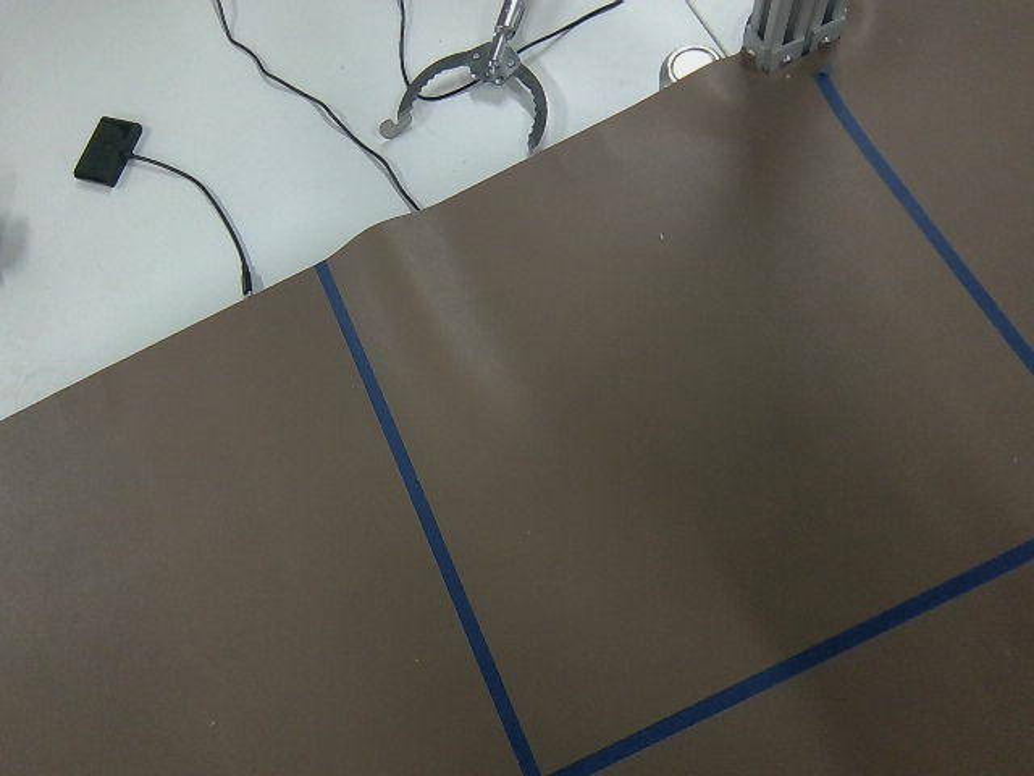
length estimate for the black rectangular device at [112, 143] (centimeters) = 7.6
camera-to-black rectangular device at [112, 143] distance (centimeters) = 77.4
